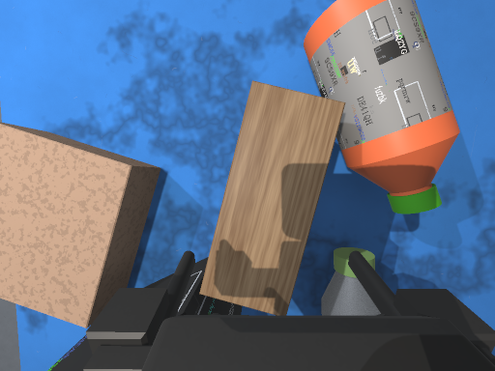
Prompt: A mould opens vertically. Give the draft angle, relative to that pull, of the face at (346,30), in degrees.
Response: 53

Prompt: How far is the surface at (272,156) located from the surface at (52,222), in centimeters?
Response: 17.2

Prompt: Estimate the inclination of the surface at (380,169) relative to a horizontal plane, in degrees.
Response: 63

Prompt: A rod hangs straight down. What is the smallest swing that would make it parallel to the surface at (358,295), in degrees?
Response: 61

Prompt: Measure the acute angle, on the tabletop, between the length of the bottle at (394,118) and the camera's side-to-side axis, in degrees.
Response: 69

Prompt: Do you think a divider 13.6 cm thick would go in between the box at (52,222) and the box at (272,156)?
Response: no

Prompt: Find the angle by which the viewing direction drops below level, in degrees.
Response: 86

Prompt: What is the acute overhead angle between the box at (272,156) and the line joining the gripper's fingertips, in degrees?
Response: 76

